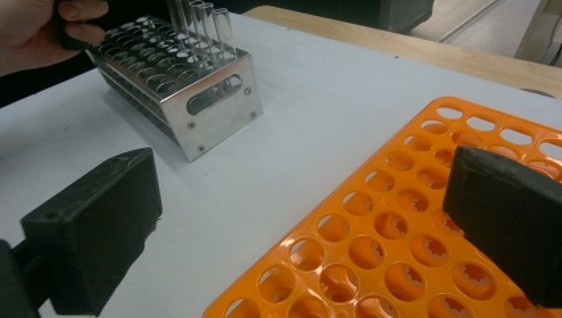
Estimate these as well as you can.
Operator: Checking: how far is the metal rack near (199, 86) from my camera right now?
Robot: 26.1 cm
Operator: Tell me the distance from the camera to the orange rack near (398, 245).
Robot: 15.2 cm
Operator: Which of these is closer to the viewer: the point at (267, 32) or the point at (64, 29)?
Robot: the point at (64, 29)
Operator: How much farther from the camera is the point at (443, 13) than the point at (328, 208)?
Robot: 184.4 cm
